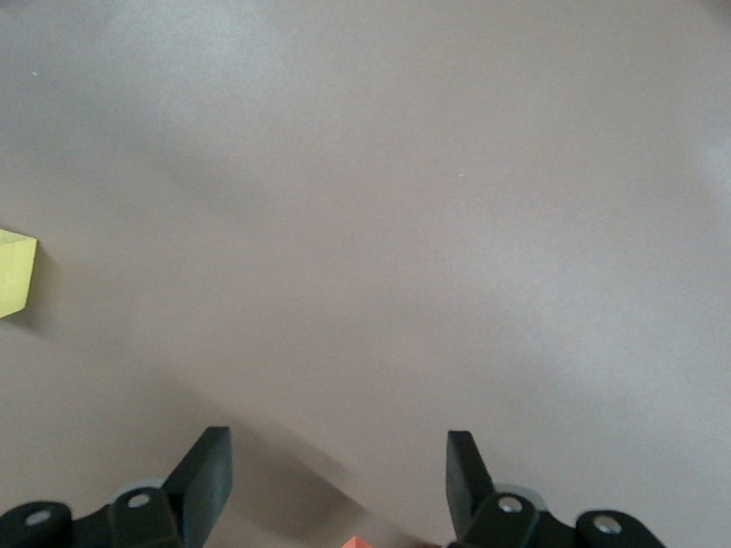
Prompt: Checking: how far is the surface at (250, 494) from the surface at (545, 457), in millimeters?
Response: 278 millimeters

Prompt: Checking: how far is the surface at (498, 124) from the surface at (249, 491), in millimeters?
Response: 393 millimeters

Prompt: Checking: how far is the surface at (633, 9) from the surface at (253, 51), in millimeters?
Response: 303 millimeters

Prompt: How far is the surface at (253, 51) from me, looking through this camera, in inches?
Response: 15.2 inches

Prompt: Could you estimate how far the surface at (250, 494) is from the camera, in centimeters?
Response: 45.5 centimeters

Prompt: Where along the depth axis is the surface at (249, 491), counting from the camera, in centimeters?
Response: 45.5 centimeters

